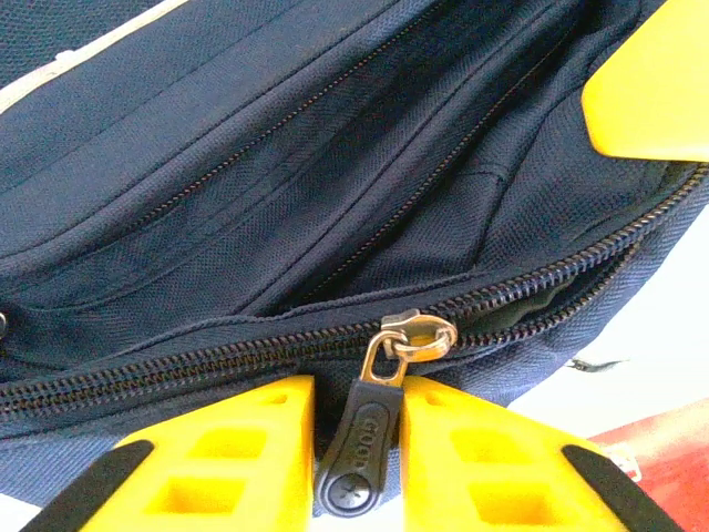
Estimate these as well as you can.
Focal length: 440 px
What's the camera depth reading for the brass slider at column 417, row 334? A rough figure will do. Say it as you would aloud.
Eighty-nine millimetres
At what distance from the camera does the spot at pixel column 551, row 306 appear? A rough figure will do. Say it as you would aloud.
Ninety-four millimetres
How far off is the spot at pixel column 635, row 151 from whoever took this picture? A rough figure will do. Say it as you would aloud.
Seventy-six millimetres
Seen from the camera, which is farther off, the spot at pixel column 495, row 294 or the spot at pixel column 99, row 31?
The spot at pixel column 99, row 31
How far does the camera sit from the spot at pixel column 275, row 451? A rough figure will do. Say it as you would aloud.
Sixty-three millimetres
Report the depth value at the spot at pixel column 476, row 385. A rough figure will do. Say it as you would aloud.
One hundred millimetres
